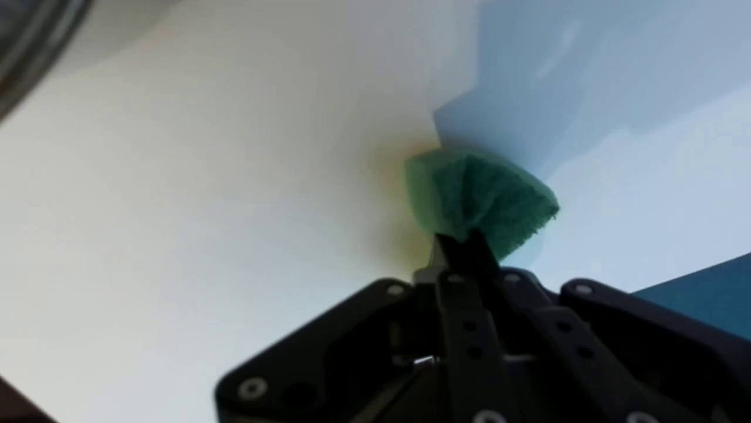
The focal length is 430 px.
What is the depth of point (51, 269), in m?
0.183
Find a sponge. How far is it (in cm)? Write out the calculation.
Position in the image: (499, 197)
Endpoints: (405, 171), (543, 226)
Size in the image = sqrt((543 - 405)**2 + (226 - 171)**2) = 149 px
Physical size ~ 5.8 cm
Depth = focal length * physical size / size in the image = 430 * 5.8 / 149 = 16.7 cm
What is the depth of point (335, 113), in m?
0.167
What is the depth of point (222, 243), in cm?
18.8
